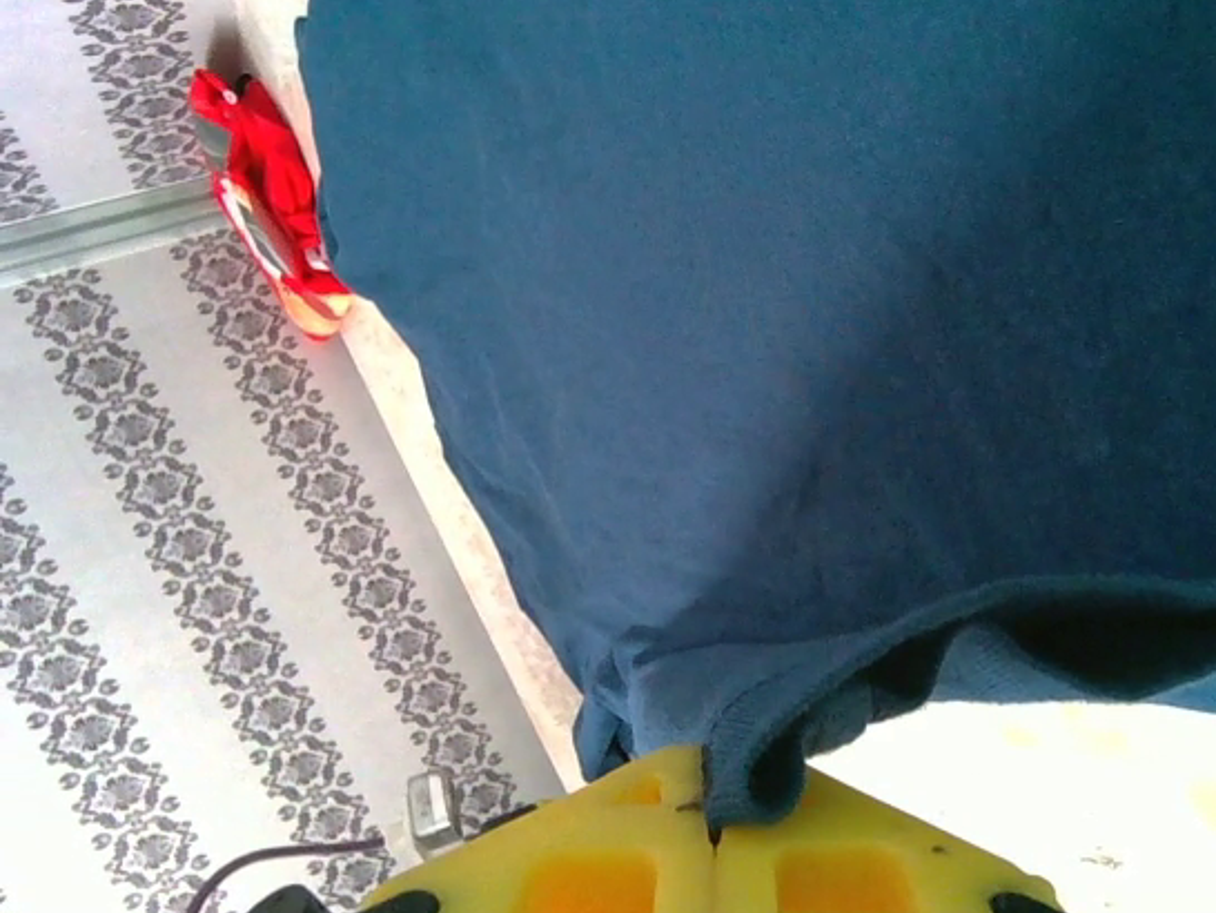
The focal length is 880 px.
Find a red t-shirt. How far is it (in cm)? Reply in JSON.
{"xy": [275, 199], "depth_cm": 66.0}
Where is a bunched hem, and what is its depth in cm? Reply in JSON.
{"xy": [769, 758], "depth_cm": 8.4}
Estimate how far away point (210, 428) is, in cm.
84.6
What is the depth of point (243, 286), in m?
0.878
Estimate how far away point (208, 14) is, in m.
0.633
